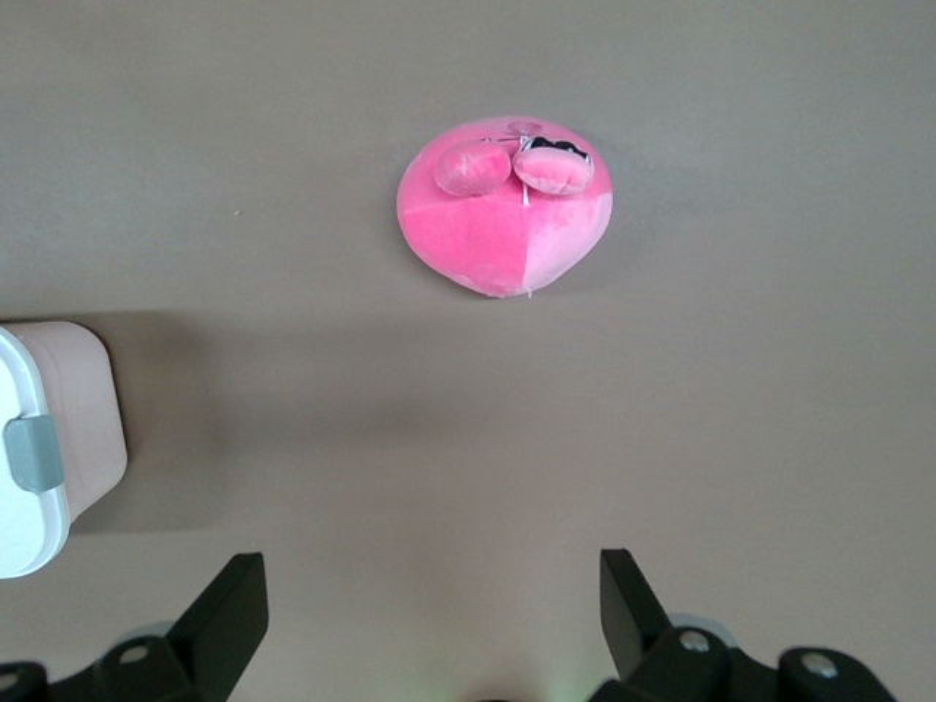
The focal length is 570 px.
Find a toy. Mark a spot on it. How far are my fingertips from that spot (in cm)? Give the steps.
Where the fingertips would meet: pixel (434, 559), depth ≈ 16.4 cm
Toy: pixel (505, 198), depth ≈ 42.3 cm
Ahead = object depth − fingertip depth = 42.3 − 16.4 = 25.9 cm
Right of the fingertips ≈ 3.6 cm
Down from the fingertips ≈ -17.6 cm
Straight-line distance = √(ahead² + right² + down²) = √(25.9² + 3.6² + (-17.6)²) = 31.5 cm
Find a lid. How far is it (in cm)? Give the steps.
Position in the image: (34, 508)
Opposite edges: (35, 366), (35, 571)
Size in the image = 571 − 366 = 205 px
True size ≈ 18.5 cm
Distance from the camera = focal length × true size ÷ size in the image = 570 × 18.5 ÷ 205 = 51.4 cm
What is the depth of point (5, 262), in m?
0.602
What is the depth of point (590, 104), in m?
0.546
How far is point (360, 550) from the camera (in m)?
0.657
